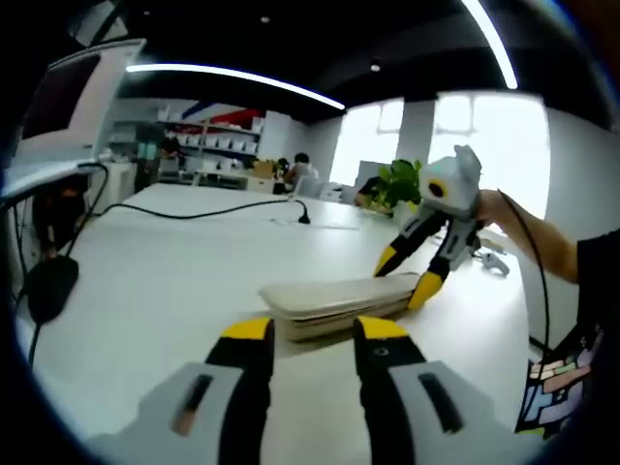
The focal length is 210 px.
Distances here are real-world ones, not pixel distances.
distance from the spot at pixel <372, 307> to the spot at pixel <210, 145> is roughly 192.4 in
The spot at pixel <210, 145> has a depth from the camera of 153.7 in.
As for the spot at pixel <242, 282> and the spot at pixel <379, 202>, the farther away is the spot at pixel <379, 202>.
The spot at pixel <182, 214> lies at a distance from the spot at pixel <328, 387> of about 18.1 in.
